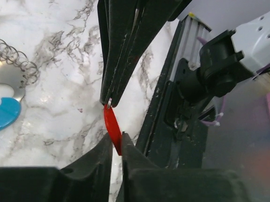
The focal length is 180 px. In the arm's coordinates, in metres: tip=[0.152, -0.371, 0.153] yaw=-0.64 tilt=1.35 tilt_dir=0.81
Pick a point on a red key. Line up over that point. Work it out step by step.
Red key: at (112, 127)
Spot straight below the gripper: (117, 137)
Gap right in the picture ≈ -0.011 m
Gap up in the picture ≈ 0.002 m
Picture right, in the arm's axes = (cos(yaw), sin(yaw)) = (cos(-0.64), sin(-0.64)) = (0.802, -0.597)
Picture up, in the arm's axes = (-sin(yaw), cos(yaw)) = (0.597, 0.802)
Move = gap right · picture right + gap up · picture up = -0.011 · (0.802, -0.597) + 0.002 · (0.597, 0.802) = (-0.008, 0.008) m
Target = tip + move = (0.152, -0.371) + (-0.008, 0.008) = (0.144, -0.363) m
Length of the move = √((-0.008)² + 0.008²) = 0.011 m
Already lined up (within 0.02 m)? 0.011 < 0.02, so yes
